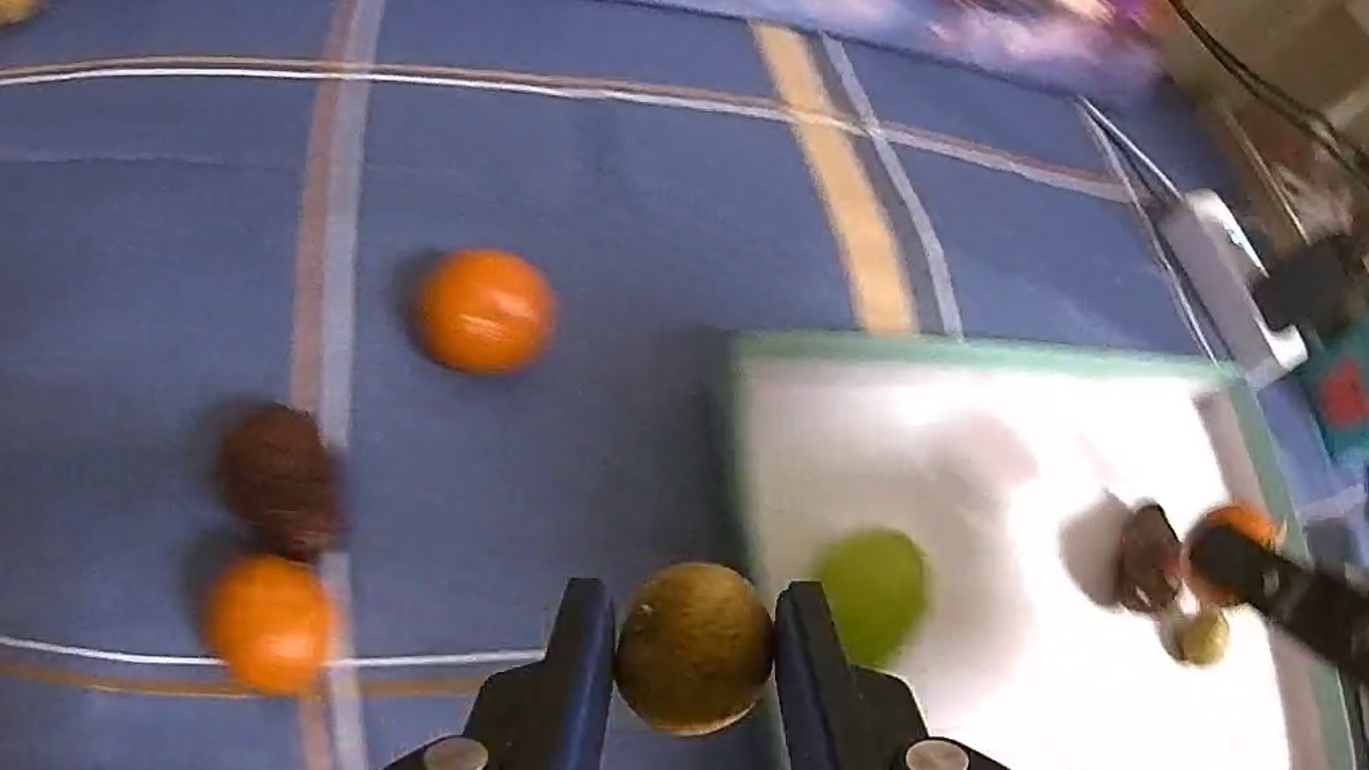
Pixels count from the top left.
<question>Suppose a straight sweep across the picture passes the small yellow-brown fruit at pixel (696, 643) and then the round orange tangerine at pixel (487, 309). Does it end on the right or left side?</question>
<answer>Left</answer>
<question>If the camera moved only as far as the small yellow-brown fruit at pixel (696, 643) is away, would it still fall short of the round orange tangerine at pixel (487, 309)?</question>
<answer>Yes</answer>
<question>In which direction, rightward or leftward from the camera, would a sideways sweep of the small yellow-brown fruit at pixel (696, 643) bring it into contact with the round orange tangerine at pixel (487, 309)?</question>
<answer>Leftward</answer>
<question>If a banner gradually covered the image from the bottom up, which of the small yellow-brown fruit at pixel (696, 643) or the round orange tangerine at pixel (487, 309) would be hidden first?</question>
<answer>The small yellow-brown fruit</answer>
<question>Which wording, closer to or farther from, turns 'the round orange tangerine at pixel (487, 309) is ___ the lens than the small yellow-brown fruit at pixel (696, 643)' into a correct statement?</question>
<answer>Farther from</answer>
